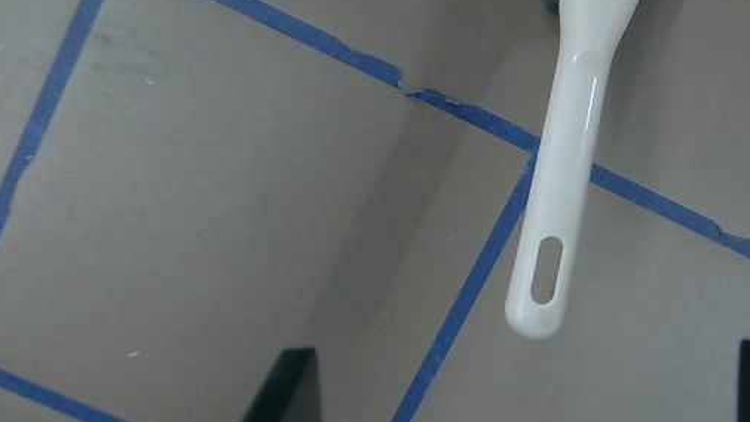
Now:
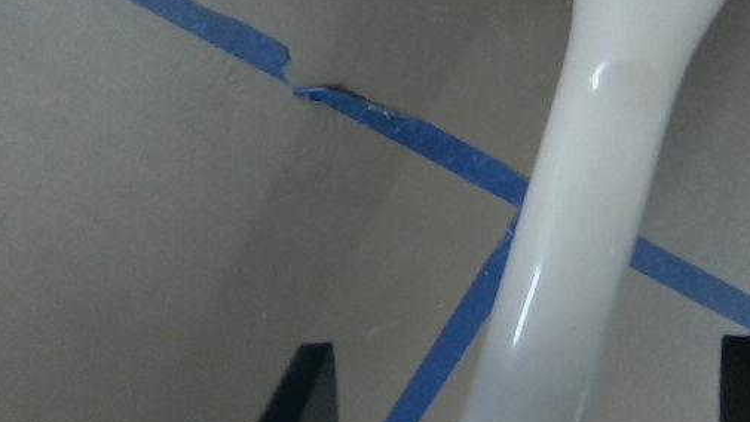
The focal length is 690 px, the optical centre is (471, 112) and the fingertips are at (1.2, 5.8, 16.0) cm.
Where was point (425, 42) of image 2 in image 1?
[477, 62]
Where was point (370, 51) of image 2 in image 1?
[447, 69]
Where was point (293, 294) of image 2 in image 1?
[403, 215]
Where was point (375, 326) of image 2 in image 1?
[451, 233]
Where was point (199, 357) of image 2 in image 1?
[346, 260]
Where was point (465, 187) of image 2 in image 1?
[501, 144]
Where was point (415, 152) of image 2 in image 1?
[473, 125]
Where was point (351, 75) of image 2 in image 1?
[437, 83]
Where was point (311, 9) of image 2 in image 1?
[415, 48]
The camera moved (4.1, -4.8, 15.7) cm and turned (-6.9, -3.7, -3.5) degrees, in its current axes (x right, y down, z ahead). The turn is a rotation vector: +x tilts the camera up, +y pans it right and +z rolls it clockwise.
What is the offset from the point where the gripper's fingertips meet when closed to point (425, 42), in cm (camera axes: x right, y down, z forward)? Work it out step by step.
Same point in image 1: (477, 62)
Lens distortion: small
Corrected for the turn = (477, 62) rotated by (6.9, 3.7, 3.5) degrees = (528, -21)
Parallax in x = 528 - 425 = 103 px
Pixels from centre = 528 - 471 = 57 px
Depth = (focal length * move right - pixels from centre * move ahead) / parallax = (690 * 4.1 - 57 * 15.7) / 103 = (2829 - 894.9) / 103 = 1934.1 / 103 = 18.8 cm
Right of the camera = (x - centre x) * depth / focal length = (425 - 471) * 18.8 / 690 = -1.3 cm
Down from the camera = (y - centre y) * depth / focal length = (42 - 112) * 18.8 / 690 = -1.9 cm
Offset = (right, down, depth) - fingertips = (-1.3, -1.9, 18.8) - (1.2, 5.8, 16.0) = (-2.5, -7.7, 2.8) cm
Between the fingers? no
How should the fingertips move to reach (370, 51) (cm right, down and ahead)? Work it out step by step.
Same point in image 1: (447, 69)
Lens distortion: small
Corrected for the turn = (447, 69) rotated by (6.9, 3.7, 3.5) degrees = (497, -15)
Parallax in x = 497 - 370 = 127 px
Pixels from centre = 497 - 471 = 26 px
Depth = (focal length * move right - pixels from centre * move ahead) / parallax = (690 * 4.1 - 26 * 15.7) / 127 = (2829 - 408.2) / 127 = 2420.8 / 127 = 19.1 cm
Right of the camera = (x - centre x) * depth / focal length = (370 - 471) * 19.1 / 690 = -2.8 cm
Down from the camera = (y - centre y) * depth / focal length = (51 - 112) * 19.1 / 690 = -1.7 cm
Offset = (right, down, depth) - fingertips = (-2.8, -1.7, 19.1) - (1.2, 5.8, 16.0) = (-4.0, -7.5, 3.1) cm
Between the fingers? no
